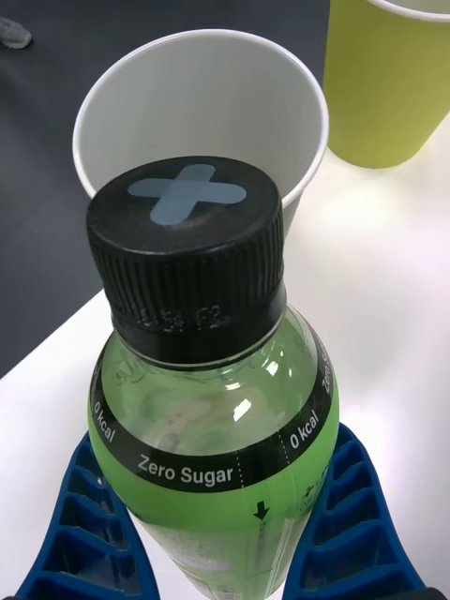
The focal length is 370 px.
I'd like the distance from the camera to point x=357, y=352.
(a) 0.454 m
(b) 0.188 m
(c) 0.292 m
(a) 0.454 m

How far is point x=357, y=48 located from point x=72, y=321?
(a) 0.983 m
(b) 0.459 m
(c) 2.105 m
(d) 4.508 m
(b) 0.459 m

Is it point x=357, y=48 or point x=16, y=428 that's farther from the camera?
(a) point x=357, y=48
(b) point x=16, y=428
(b) point x=16, y=428

